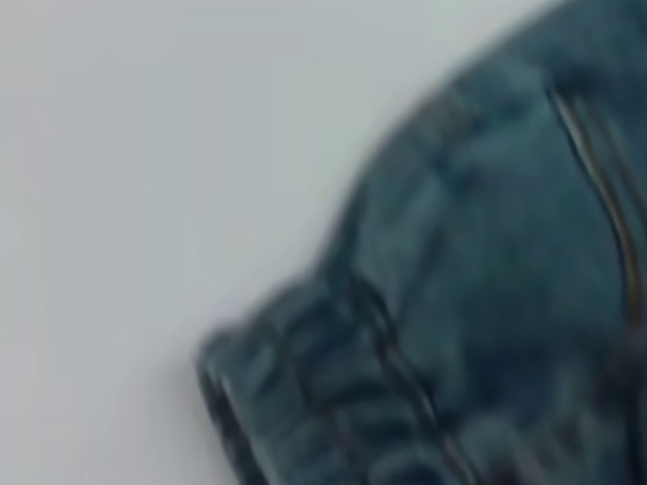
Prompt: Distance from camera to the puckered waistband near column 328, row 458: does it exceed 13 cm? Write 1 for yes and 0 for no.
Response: 1

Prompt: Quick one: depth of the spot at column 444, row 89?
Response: 33.8 cm

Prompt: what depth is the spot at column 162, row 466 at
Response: 31.0 cm

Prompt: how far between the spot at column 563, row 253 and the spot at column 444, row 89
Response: 6.1 cm

